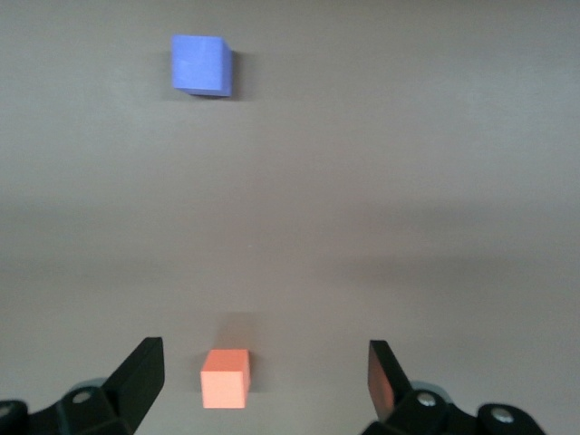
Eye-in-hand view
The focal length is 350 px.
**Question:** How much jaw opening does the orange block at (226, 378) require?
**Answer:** about 78 millimeters

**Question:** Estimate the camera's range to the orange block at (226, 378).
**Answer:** about 523 millimeters

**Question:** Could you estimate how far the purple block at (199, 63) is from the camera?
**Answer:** about 414 millimeters

